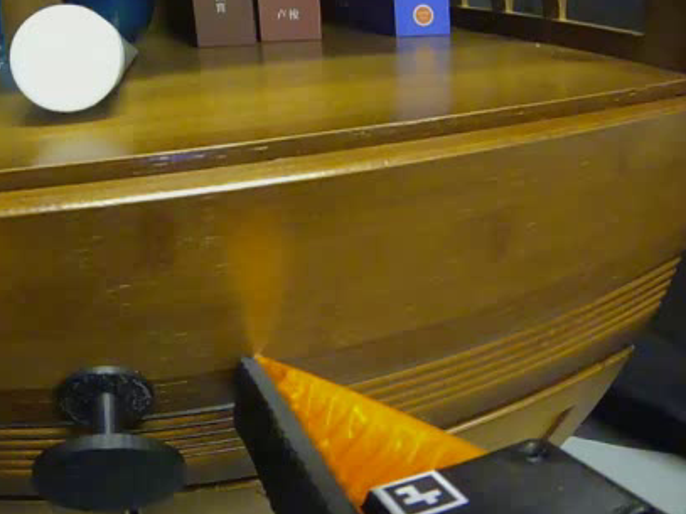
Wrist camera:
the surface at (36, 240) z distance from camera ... 105 mm
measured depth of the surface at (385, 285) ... 151 mm
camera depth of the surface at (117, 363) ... 131 mm
